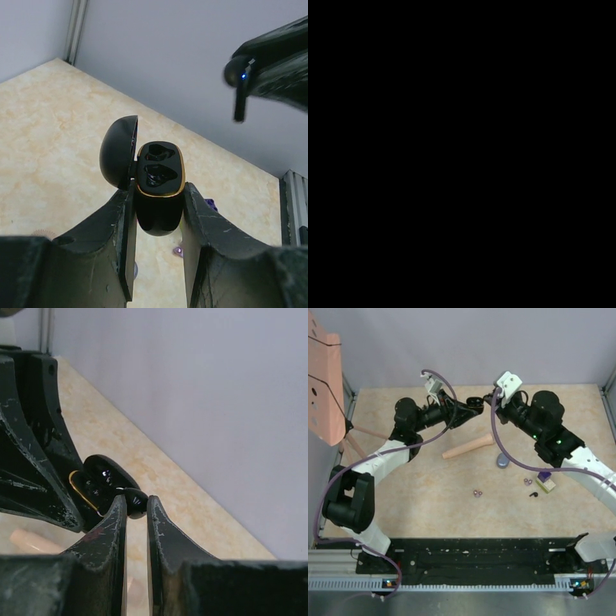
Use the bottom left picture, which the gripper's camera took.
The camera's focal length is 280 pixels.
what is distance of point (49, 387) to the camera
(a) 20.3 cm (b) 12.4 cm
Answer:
(a)
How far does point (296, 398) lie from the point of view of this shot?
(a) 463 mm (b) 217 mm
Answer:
(a)
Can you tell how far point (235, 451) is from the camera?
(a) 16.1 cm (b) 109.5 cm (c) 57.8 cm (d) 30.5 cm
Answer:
(c)
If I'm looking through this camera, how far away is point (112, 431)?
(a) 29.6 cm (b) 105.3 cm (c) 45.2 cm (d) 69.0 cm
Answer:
(d)
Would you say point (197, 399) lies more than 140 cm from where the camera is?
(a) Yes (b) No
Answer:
(b)
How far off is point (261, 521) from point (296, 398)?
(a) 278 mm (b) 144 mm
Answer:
(a)
